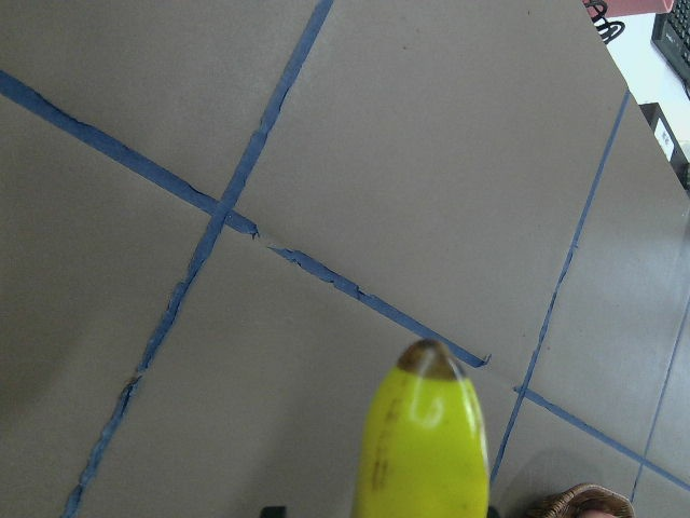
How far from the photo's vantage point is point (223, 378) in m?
0.32

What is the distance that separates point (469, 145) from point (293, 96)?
18.5 cm

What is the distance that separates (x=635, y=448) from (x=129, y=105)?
819 millimetres

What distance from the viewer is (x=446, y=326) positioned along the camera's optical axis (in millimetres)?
453

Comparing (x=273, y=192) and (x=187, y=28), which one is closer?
(x=187, y=28)

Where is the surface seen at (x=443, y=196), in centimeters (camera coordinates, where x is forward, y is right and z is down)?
(43.3, 8.5, -5.6)

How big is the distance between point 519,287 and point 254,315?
304 millimetres

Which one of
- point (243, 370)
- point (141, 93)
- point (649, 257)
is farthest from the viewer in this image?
point (649, 257)

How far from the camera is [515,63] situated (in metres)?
0.47

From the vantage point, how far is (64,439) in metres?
0.27

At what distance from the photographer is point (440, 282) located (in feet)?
1.45

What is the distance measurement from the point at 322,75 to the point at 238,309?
16.9 centimetres

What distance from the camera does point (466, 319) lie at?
47.0 centimetres

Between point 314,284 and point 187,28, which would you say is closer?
point 187,28

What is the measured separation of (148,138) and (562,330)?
494mm

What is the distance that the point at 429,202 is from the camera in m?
0.42

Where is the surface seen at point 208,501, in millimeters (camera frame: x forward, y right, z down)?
(325, -89, 155)

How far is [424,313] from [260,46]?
24.7 cm

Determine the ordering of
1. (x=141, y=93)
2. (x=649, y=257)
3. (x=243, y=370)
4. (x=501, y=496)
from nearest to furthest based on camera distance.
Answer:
(x=141, y=93)
(x=243, y=370)
(x=501, y=496)
(x=649, y=257)

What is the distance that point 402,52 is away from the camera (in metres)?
0.39

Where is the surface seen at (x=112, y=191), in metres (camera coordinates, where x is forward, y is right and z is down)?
(0.270, -0.125, -0.038)

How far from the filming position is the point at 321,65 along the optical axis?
0.34 m

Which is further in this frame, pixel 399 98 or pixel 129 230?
pixel 399 98
